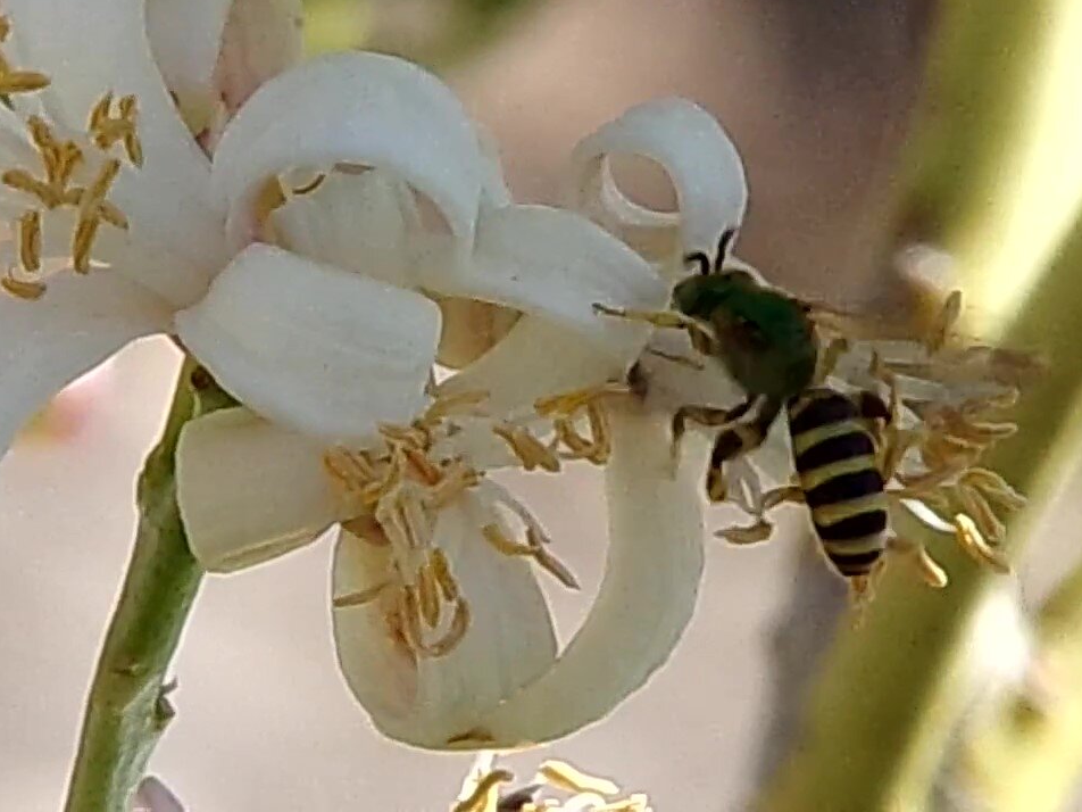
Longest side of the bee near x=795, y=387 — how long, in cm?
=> 1.0 cm
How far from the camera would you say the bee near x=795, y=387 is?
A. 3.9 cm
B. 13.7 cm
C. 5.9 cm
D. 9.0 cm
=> D
